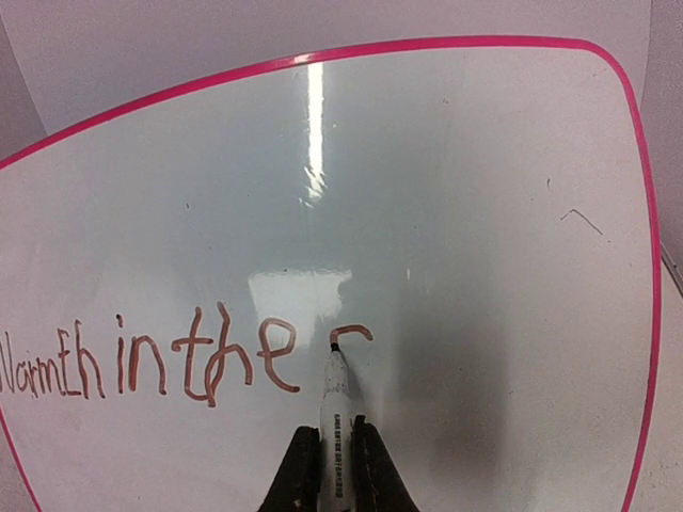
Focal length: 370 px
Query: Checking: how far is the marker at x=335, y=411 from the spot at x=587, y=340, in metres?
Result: approx. 0.120 metres
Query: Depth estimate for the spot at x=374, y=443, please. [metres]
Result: approx. 0.079 metres
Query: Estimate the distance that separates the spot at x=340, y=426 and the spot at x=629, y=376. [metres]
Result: approx. 0.148 metres
